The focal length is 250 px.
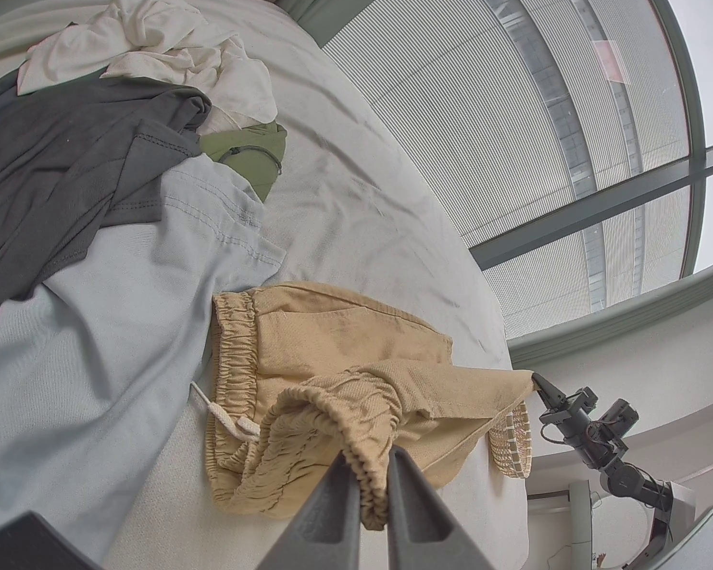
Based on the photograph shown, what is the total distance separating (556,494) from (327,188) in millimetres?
2654

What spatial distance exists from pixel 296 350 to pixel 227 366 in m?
0.060

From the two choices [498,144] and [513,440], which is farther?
[498,144]

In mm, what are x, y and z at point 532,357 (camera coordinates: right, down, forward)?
(1401, 546, 1643)

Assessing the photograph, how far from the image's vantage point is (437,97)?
93.5 centimetres

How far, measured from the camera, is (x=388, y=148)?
783 millimetres

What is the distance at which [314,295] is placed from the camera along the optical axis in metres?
0.247

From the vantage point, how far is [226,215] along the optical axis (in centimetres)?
20.4

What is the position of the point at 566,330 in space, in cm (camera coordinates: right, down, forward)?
(149.0, 28.2, 140.1)

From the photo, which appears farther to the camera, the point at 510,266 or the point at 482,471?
the point at 510,266

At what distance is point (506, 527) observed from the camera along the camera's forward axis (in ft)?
1.402

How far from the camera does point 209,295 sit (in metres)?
0.171

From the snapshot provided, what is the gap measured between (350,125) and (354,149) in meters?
0.119

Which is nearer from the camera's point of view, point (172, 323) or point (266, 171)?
point (172, 323)

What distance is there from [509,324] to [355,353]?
70.46 inches

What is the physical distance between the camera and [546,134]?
898 mm

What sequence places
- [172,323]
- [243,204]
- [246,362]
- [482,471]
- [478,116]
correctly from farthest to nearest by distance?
[478,116] > [482,471] > [243,204] > [246,362] > [172,323]

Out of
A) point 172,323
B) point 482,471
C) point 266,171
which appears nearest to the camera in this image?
point 172,323

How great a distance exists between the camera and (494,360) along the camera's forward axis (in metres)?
0.806

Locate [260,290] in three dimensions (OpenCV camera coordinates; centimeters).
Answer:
(-7.9, 0.3, 20.0)

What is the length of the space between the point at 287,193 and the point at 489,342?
851 mm

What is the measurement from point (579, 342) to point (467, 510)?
6.052 feet

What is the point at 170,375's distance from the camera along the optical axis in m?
0.130
